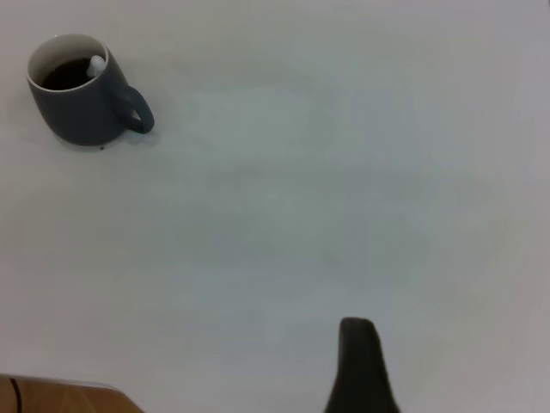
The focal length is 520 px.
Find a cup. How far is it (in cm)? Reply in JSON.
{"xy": [82, 112], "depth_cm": 52.3}
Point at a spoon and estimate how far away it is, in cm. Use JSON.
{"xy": [97, 64], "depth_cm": 52.3}
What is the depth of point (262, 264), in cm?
50.7
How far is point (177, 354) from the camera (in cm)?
46.3
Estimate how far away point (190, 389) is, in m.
0.45
